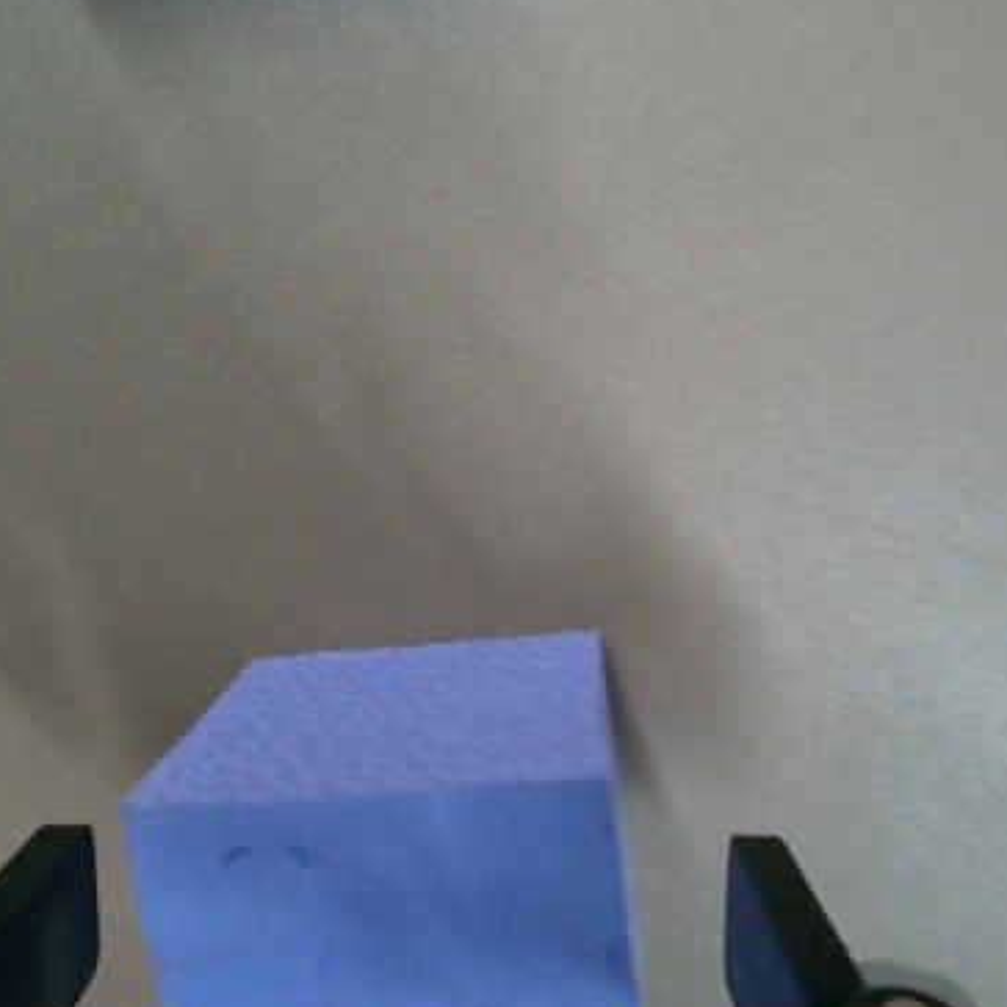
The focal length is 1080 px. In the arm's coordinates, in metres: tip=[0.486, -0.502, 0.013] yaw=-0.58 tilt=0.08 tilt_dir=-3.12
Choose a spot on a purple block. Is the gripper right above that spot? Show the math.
Purple block: at (391, 900)
Spot straight below the gripper: (414, 887)
Offset right in the picture ≈ 0.004 m
Offset up in the picture ≈ 0.022 m
Picture right, in the arm's axes = (cos(yaw), sin(yaw)) = (cos(-0.58), sin(-0.58)) = (0.836, -0.548)
Picture up, in the arm's axes = (-sin(yaw), cos(yaw)) = (0.548, 0.836)
Move = offset right × picture right + offset up × picture up = 0.004 × (0.836, -0.548) + 0.022 × (0.548, 0.836) = (0.015, 0.016) m
New position = tip + move = (0.486, -0.502) + (0.015, 0.016) = (0.501, -0.486) m
Length of the move = √(0.015² + 0.016²) = 0.022 m
Lined up (within 0.02 m)? 0.022 ≥ 0.02, so no
